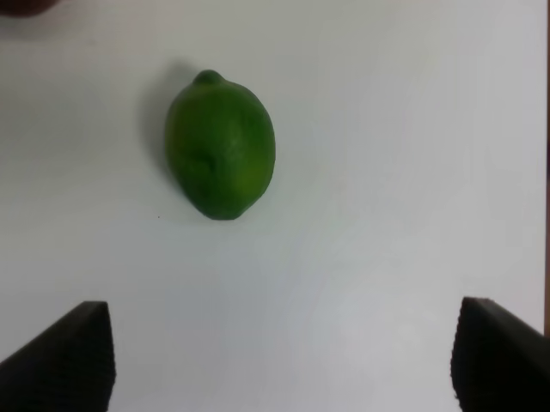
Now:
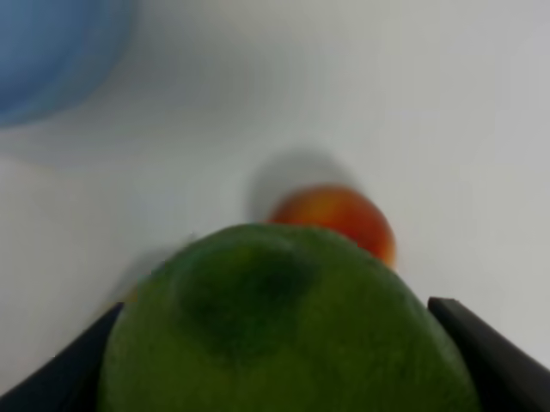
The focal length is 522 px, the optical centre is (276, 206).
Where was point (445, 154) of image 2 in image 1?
out of view
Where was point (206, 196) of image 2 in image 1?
out of view
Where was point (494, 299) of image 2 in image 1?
[209, 0]
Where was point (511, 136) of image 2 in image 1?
out of view
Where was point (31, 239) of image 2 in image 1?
out of view
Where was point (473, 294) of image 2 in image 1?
[189, 0]
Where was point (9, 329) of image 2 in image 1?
out of view
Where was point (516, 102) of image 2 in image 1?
out of view
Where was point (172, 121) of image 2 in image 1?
out of view
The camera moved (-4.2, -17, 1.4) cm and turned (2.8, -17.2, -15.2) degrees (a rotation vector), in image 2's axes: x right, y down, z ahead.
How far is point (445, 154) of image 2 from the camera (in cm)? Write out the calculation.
Same point in image 1: out of view, so can't triangulate
Depth by eye ≈ 33.6 cm
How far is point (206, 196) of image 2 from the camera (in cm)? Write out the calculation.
Same point in image 1: out of view, so can't triangulate
Depth by eye ≈ 35.7 cm
